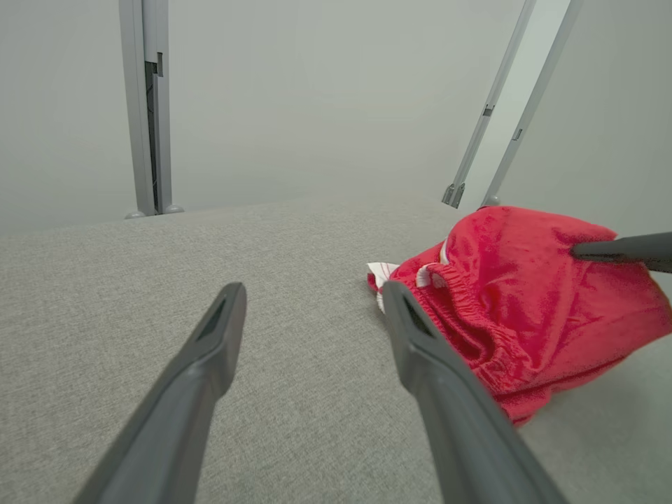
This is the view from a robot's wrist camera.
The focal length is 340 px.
**Does point 661,43 lie farther from the camera than the garment at 518,300? Answer yes or no.**
yes

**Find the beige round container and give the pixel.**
I can't answer that: there isn't a beige round container in the photo.

